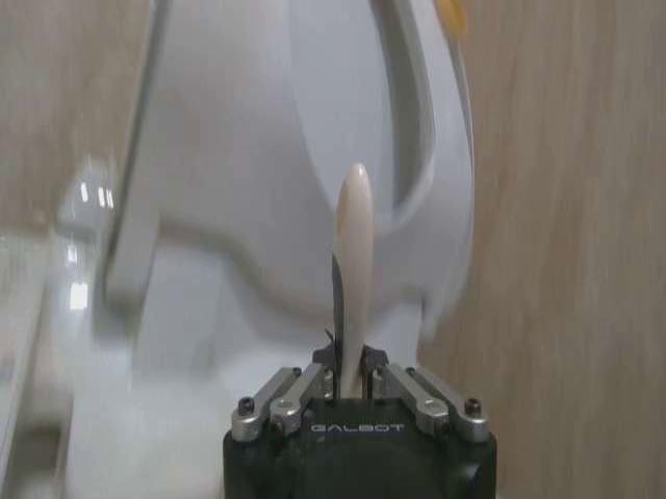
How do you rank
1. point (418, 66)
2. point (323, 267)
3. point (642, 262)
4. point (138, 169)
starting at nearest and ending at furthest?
point (138, 169) < point (323, 267) < point (418, 66) < point (642, 262)

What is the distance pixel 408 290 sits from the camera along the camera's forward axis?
41.1cm

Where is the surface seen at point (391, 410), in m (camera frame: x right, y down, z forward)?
(0.023, 0.047, 0.137)

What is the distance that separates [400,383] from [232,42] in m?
0.21

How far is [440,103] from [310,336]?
268mm

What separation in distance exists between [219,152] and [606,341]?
62.5 centimetres

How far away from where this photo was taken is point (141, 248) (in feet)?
0.80

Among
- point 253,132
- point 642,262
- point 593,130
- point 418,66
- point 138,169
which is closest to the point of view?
point 138,169

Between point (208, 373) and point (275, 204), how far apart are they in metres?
0.12

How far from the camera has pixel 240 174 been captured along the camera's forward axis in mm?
265

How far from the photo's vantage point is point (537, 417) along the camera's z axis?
59.6 cm

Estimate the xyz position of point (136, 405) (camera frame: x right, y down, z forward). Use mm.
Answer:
(-142, 81, 241)

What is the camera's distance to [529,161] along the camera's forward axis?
0.68m

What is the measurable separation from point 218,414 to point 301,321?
0.375ft

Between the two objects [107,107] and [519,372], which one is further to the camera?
[519,372]

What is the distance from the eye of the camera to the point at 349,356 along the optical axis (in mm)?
177

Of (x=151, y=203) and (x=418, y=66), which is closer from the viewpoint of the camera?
(x=151, y=203)

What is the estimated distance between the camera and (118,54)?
46.1 cm

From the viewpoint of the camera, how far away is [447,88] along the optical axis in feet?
1.44

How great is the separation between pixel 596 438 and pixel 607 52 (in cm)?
51.3

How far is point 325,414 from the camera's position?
13.3cm

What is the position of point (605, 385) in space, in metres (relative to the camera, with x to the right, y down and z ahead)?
(0.433, 0.155, 0.535)

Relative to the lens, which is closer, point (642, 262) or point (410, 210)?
point (410, 210)
